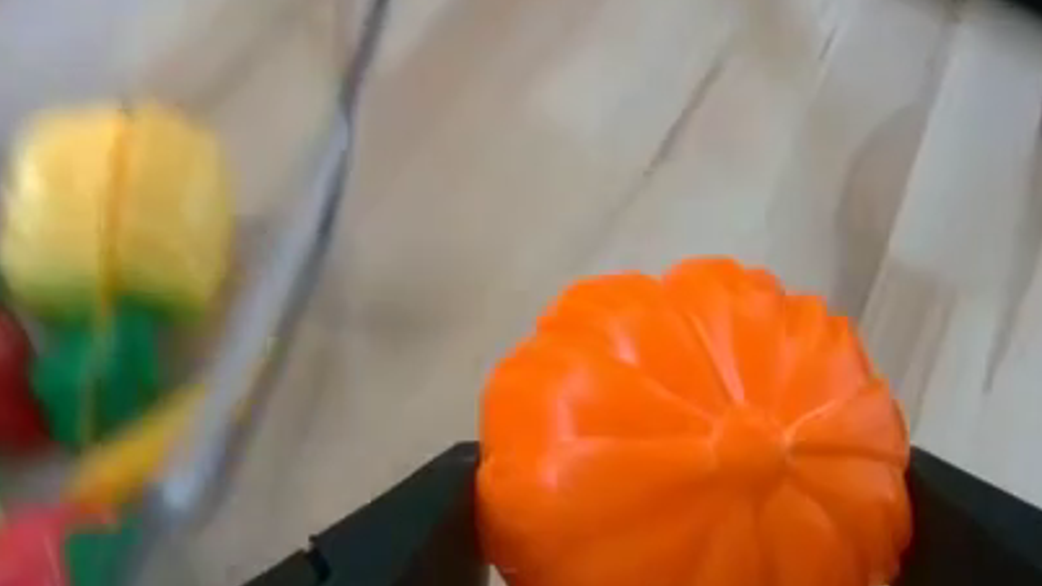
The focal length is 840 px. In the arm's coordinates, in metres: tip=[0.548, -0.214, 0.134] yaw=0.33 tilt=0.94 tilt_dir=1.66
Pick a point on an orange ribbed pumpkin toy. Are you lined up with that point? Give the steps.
Orange ribbed pumpkin toy: pixel (693, 478)
Spot straight below the gripper: (683, 480)
Offset right in the image ≈ -0.010 m
Offset up in the image ≈ -0.011 m
Image right, in the arm's axes = (cos(yaw), sin(yaw)) = (cos(0.33), sin(0.33)) = (0.946, 0.324)
Image up, in the arm's axes = (-sin(yaw), cos(yaw)) = (-0.324, 0.946)
Move = offset right * image right + offset up * image up = -0.010 * (0.946, 0.324) + (-0.011) * (-0.324, 0.946) = (-0.006, -0.014) m
Target = tip + move = (0.548, -0.214) + (-0.006, -0.014) = (0.542, -0.228) m
Distance to move = sqrt((-0.006)^2 + (-0.014)^2) = 0.015 m
Lined up (within 0.02 m)? 0.015 < 0.02, so yes
